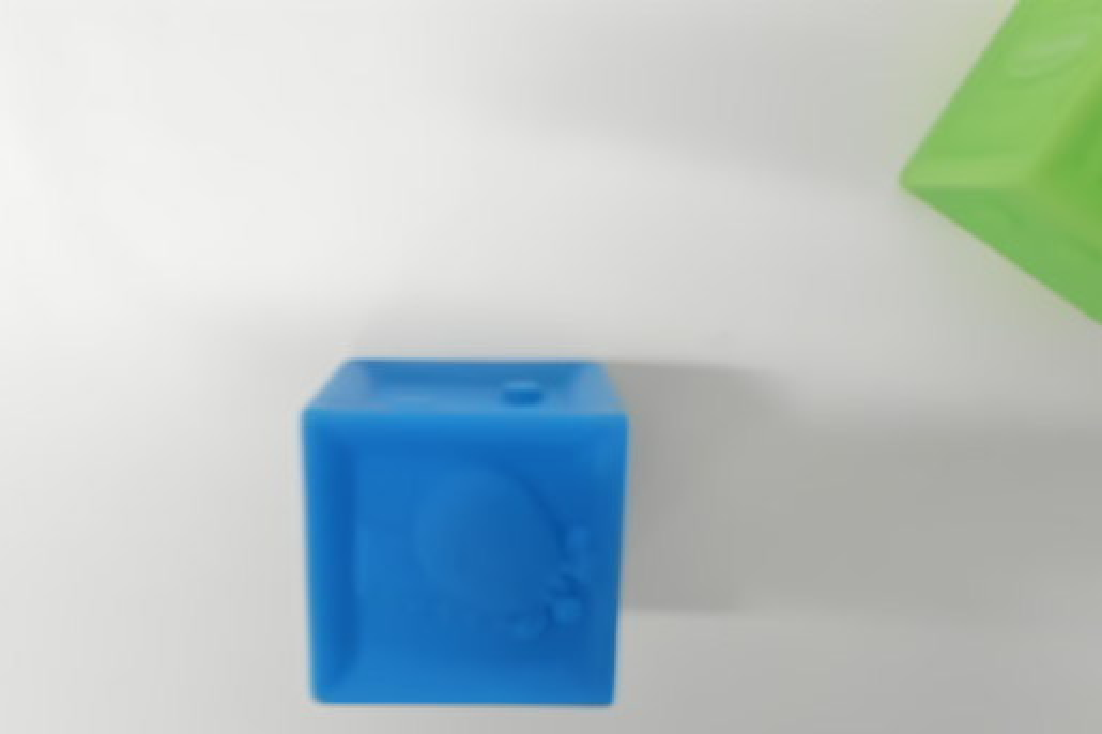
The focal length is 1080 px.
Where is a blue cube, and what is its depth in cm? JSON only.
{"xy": [463, 482], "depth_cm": 18.4}
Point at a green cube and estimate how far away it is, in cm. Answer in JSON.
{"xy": [1038, 159], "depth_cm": 16.5}
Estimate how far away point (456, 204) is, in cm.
21.7
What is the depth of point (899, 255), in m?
0.220
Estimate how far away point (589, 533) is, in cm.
18.7
